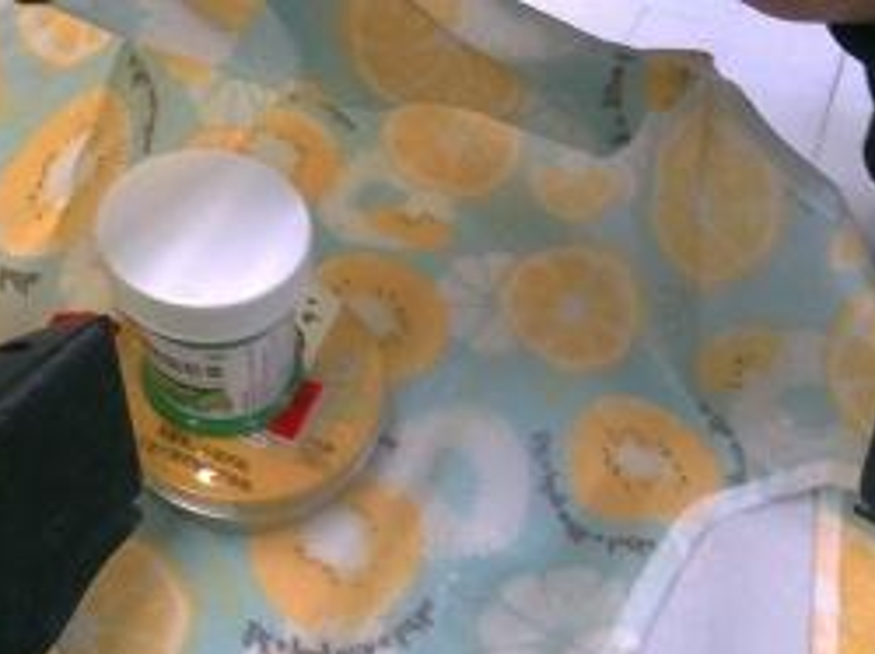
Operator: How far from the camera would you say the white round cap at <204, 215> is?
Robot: Maybe 0.155 m.
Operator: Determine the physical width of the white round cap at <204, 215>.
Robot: Around 0.041 m across.
